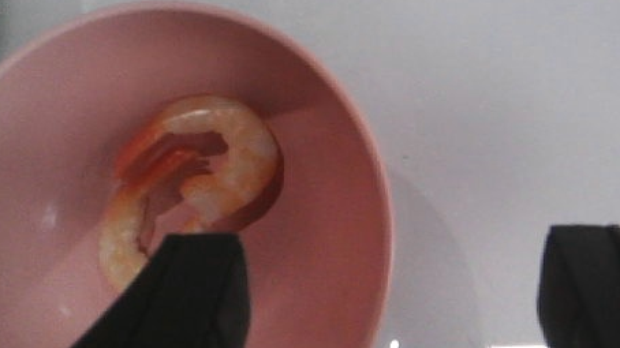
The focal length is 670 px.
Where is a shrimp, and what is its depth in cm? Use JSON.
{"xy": [227, 183], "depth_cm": 23.3}
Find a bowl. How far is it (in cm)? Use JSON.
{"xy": [33, 138], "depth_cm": 21.0}
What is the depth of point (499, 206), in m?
0.242
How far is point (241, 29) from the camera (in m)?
0.200
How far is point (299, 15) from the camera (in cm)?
25.5
